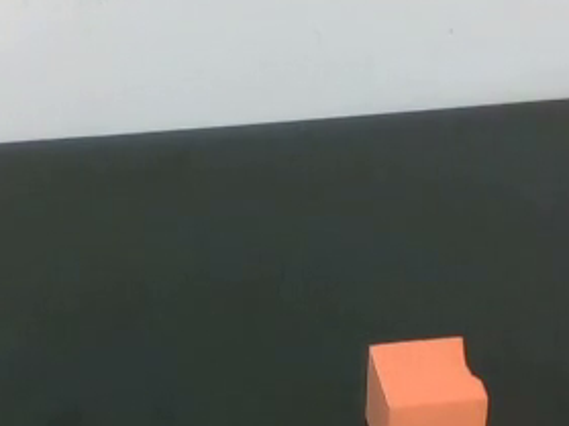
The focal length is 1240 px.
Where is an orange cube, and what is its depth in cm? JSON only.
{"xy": [425, 390], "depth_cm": 47.4}
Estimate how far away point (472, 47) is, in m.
0.705
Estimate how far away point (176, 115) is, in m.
0.731
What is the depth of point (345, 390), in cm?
52.5
